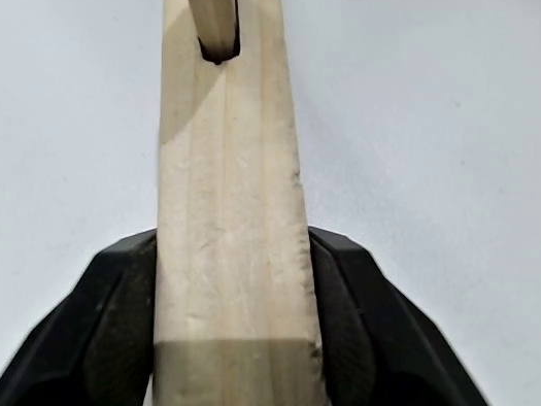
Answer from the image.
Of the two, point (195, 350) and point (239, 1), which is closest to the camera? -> point (195, 350)
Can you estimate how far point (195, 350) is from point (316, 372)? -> 0.028 m
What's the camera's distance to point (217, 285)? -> 0.075 m
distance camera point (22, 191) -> 0.108 m
